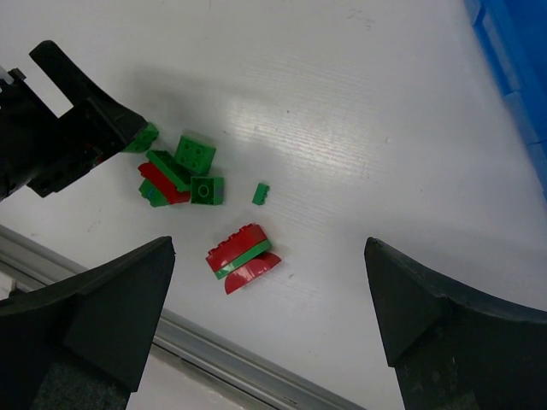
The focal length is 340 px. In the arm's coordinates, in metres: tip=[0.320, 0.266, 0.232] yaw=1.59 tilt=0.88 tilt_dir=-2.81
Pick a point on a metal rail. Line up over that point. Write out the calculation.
Metal rail: at (214, 352)
Spot straight below the gripper: (347, 212)
Offset right in the picture: about -0.167 m
Offset up in the picture: about -0.184 m
Picture right, in the arm's axes = (cos(yaw), sin(yaw)) = (cos(1.59), sin(1.59)) = (-0.019, 1.000)
Picture up, in the arm's axes = (-sin(yaw), cos(yaw)) = (-1.000, -0.019)
Move = offset right * picture right + offset up * picture up = -0.167 * (-0.019, 1.000) + (-0.184) * (-1.000, -0.019) = (0.187, -0.164) m
Target = tip + move = (0.320, 0.266) + (0.187, -0.164) = (0.507, 0.102) m
Length of the move = sqrt(0.187^2 + (-0.164)^2) = 0.249 m
Already lined up (within 0.02 m)? 0.249 >= 0.02, so no
